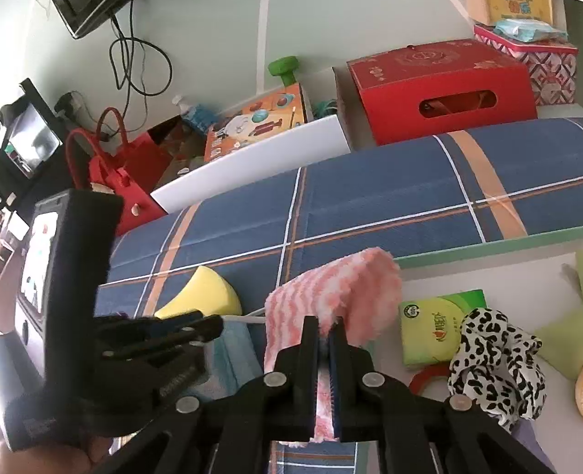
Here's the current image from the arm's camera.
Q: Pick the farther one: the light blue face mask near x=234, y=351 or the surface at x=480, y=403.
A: light blue face mask near x=234, y=351
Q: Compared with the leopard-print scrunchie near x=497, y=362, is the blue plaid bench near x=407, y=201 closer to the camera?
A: no
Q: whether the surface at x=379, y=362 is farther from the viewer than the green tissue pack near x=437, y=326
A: yes
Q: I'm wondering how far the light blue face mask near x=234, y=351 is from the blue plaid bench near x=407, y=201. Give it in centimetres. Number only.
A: 22.3
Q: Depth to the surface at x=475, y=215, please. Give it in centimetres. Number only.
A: 22.5
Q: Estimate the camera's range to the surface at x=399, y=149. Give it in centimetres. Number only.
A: 33.9
